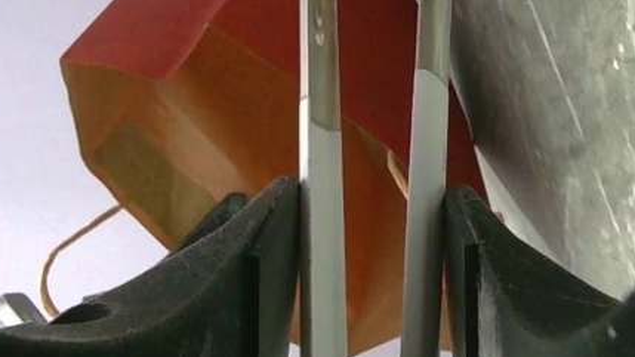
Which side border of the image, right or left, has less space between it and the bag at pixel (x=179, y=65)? left
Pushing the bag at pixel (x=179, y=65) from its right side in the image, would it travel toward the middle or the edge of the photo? the edge
